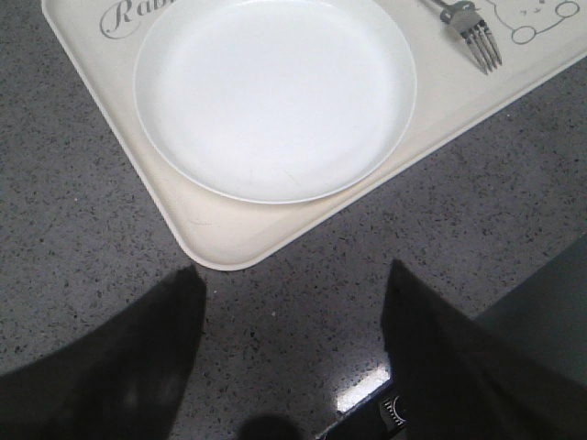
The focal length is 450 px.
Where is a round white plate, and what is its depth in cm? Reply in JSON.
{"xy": [273, 101], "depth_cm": 31.0}
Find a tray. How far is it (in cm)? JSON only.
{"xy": [227, 234], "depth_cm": 27.5}
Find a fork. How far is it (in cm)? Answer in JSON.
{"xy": [461, 16], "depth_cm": 32.7}
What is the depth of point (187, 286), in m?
0.109
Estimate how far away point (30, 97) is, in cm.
31.1
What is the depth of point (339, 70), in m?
0.321
